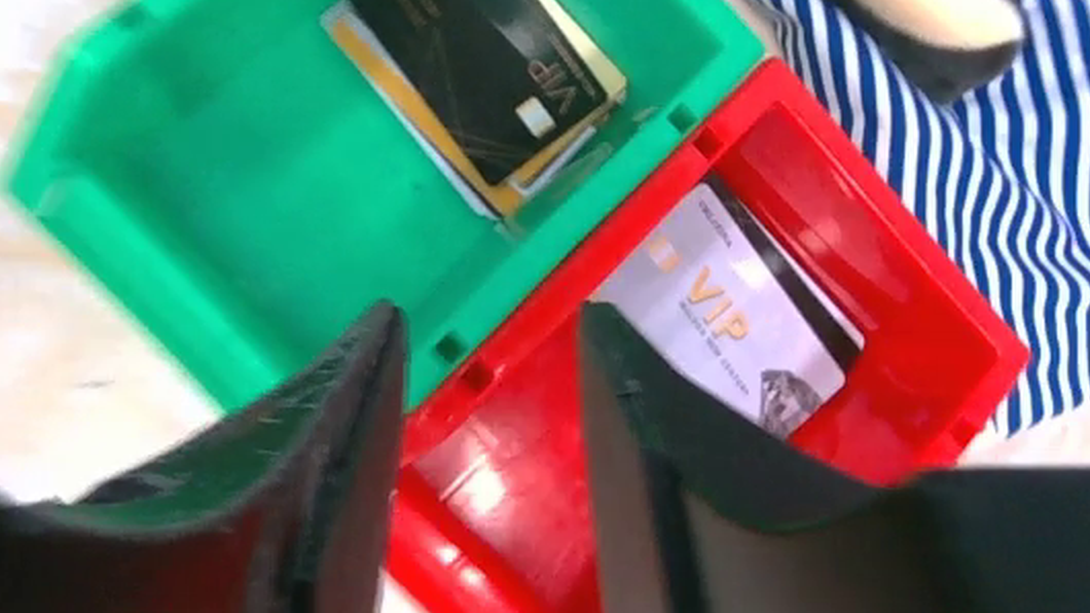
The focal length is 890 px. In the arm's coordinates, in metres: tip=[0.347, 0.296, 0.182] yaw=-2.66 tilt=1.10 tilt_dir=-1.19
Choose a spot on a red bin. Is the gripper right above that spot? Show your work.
Red bin: at (490, 560)
Going straight down, the gripper lands at: (435, 345)
Gap right in the picture ≈ 0.025 m
Gap up in the picture ≈ -0.060 m
Picture right, in the arm's axes = (cos(yaw), sin(yaw)) = (cos(-2.66), sin(-2.66)) = (-0.886, -0.463)
Picture up, in the arm's axes = (-sin(yaw), cos(yaw)) = (0.463, -0.886)
Move = gap right × picture right + gap up × picture up = 0.025 × (-0.886, -0.463) + (-0.060) × (0.463, -0.886) = (-0.050, 0.042) m
New position = tip + move = (0.347, 0.296) + (-0.050, 0.042) = (0.297, 0.338) m
Length of the move = √((-0.050)² + 0.042²) = 0.065 m
Lined up (within 0.02 m)? 0.065 ≥ 0.02, so no
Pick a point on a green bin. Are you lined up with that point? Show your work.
Green bin: at (225, 175)
Going straight down, the gripper lands at: (435, 345)
Gap right in the picture ≈ -0.061 m
Gap up in the picture ≈ 0.057 m
Picture right, in the arm's axes = (cos(yaw), sin(yaw)) = (cos(-2.66), sin(-2.66)) = (-0.886, -0.463)
Picture up, in the arm's axes = (-sin(yaw), cos(yaw)) = (0.463, -0.886)
Move = gap right × picture right + gap up × picture up = -0.061 × (-0.886, -0.463) + 0.057 × (0.463, -0.886) = (0.080, -0.022) m
New position = tip + move = (0.347, 0.296) + (0.080, -0.022) = (0.427, 0.274) m
Length of the move = √(0.080² + (-0.022)²) = 0.083 m
Lined up (within 0.02 m)? 0.083 ≥ 0.02, so no
